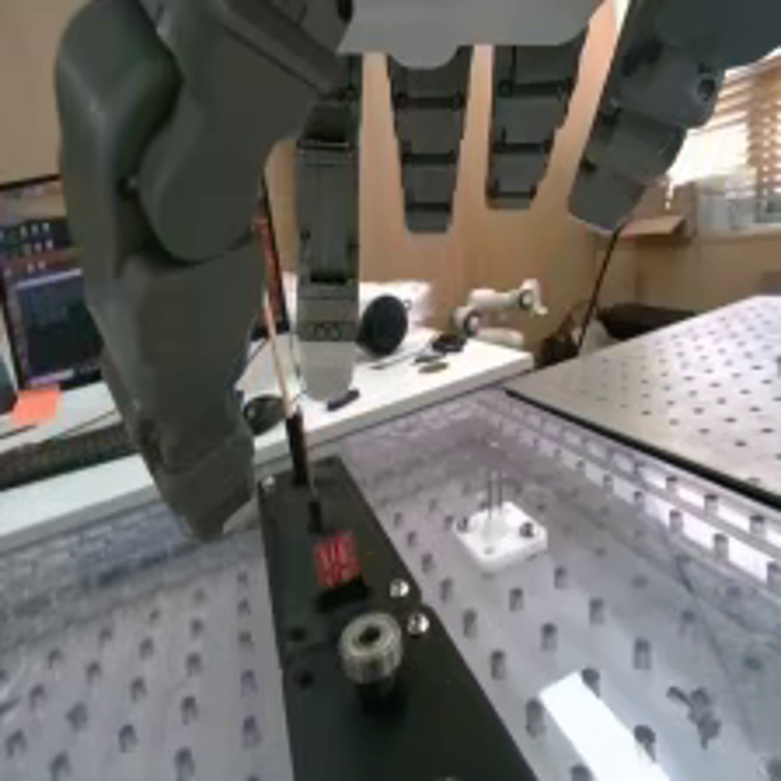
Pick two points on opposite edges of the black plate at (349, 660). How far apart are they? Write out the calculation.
Real size ≈ 6.5 cm
Endpoints: (286, 699), (429, 612)
Size in the image = √((429 - 286)² + (699 - 612)²) = 167 px
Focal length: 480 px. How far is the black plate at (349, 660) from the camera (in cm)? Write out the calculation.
Depth = focal length · real size / size in the image = 480 · 6.5 / 167 = 18.7 cm
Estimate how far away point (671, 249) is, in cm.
266.1
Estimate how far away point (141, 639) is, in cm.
24.6
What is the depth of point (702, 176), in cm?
251.7
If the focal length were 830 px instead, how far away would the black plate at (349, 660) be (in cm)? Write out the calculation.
Depth = focal length · real size / size in the image = 830 · 6.5 / 167 = 32.3 cm
